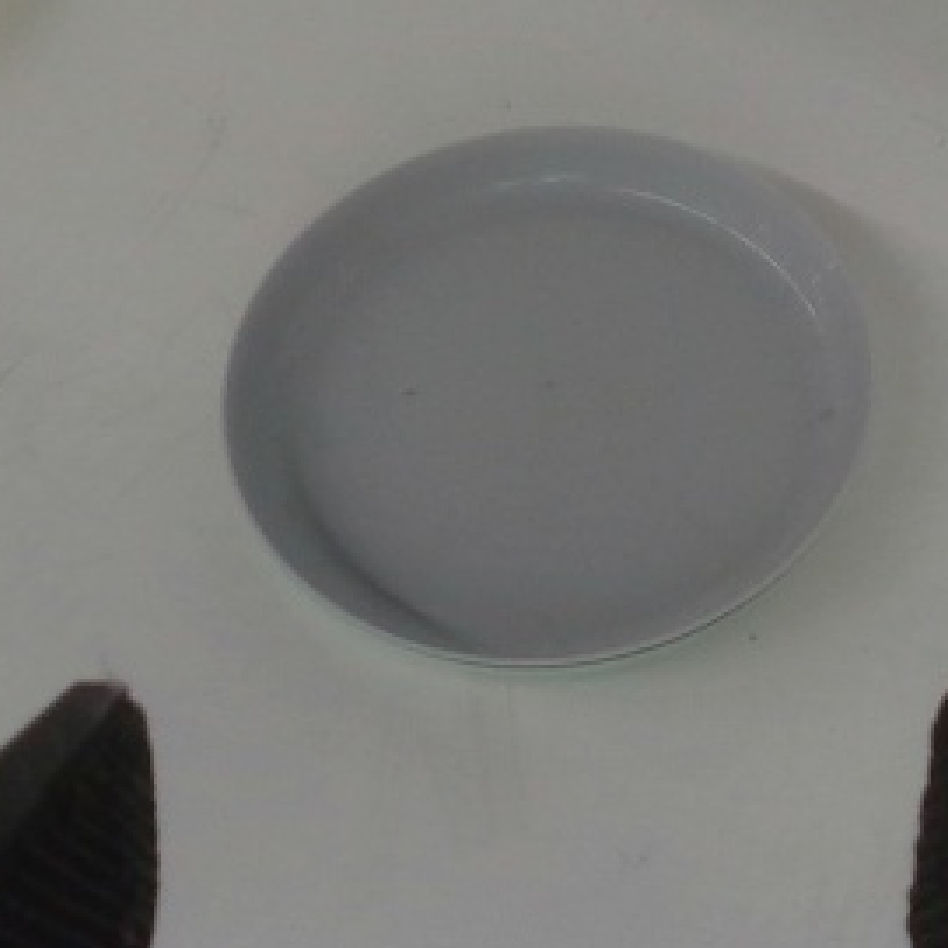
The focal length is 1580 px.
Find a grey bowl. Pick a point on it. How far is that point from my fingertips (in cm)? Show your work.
Where the fingertips would meet: pixel (529, 801), depth ≈ 11.9 cm
Grey bowl: pixel (543, 407), depth ≈ 44.9 cm
Ahead = object depth - fingertip depth = 44.9 - 11.9 = 33.0 cm
Right of the fingertips ≈ 2.5 cm
Down from the fingertips ≈ -2.3 cm
Total distance = sqrt(ahead^2 + right^2 + down^2) = sqrt(33.0^2 + 2.5^2 + (-2.3)^2) = 33.2 cm
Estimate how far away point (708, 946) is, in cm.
36.1
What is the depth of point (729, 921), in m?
0.363
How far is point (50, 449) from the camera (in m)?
0.469
